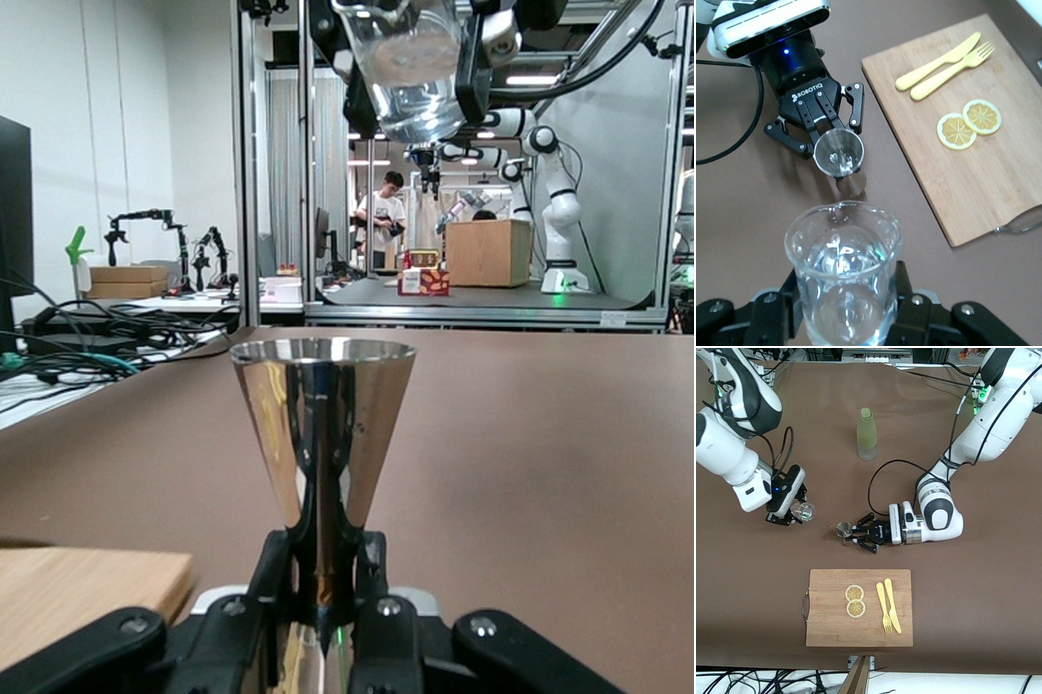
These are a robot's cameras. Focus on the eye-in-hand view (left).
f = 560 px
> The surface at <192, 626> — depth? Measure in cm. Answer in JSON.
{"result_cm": 12}
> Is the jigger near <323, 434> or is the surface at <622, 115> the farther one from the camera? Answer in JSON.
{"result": "surface at <622, 115>"}
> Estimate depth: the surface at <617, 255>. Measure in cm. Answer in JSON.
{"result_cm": 223}
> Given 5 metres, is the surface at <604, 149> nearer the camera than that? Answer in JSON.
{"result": true}
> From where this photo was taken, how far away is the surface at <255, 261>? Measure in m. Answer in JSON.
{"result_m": 1.31}
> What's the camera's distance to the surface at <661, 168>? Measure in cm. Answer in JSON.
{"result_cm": 186}
